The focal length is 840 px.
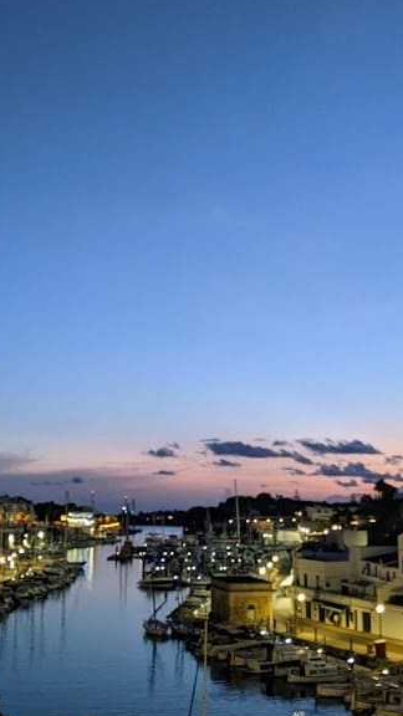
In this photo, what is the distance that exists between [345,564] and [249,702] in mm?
21072

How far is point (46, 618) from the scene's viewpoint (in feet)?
251

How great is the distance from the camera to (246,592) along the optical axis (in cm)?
6032

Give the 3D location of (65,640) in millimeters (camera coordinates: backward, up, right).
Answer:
(-63161, -22012, -10530)

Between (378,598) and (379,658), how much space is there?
230 inches

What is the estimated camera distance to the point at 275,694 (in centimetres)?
4300

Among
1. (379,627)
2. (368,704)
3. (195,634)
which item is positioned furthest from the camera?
(195,634)

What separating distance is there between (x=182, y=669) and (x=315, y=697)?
40.5 ft

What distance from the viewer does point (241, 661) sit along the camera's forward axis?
48983 mm

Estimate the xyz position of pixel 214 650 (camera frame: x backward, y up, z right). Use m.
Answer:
(-51.53, -18.49, 0.85)

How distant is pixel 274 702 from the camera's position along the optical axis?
41.3 m

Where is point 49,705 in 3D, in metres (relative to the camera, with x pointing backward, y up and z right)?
(-41.79, -18.03, -7.86)

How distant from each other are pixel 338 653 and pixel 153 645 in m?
17.7

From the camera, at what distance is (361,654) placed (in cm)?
4706

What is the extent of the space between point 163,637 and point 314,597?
1198 centimetres

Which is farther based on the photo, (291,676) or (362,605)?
(362,605)

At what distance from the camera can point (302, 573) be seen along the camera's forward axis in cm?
6351

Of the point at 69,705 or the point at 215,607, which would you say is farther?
the point at 215,607

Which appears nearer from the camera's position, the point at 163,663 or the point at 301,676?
the point at 301,676

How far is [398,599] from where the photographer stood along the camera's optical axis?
4977cm

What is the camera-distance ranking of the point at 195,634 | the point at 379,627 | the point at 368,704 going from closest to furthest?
the point at 368,704, the point at 379,627, the point at 195,634

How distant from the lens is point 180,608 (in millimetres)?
70906

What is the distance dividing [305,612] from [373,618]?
36.7 ft
